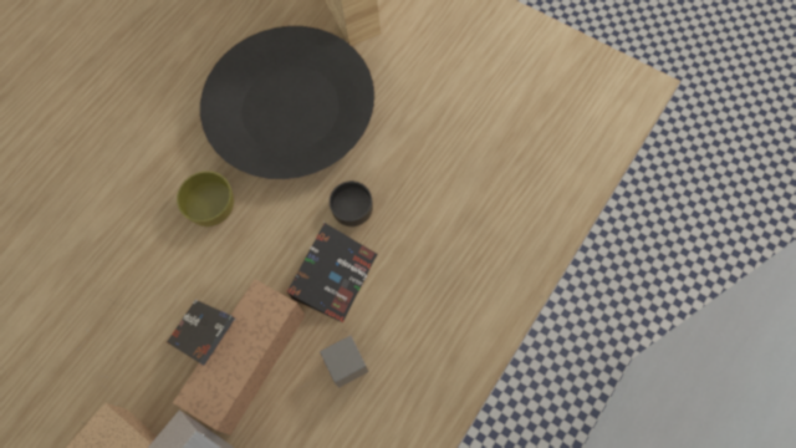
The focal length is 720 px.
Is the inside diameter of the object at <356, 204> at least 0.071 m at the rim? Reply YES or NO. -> NO.
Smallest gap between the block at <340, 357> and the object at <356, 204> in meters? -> 0.108 m.
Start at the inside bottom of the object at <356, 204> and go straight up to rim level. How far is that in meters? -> 0.013 m.
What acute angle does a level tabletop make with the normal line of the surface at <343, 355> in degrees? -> 90 degrees.
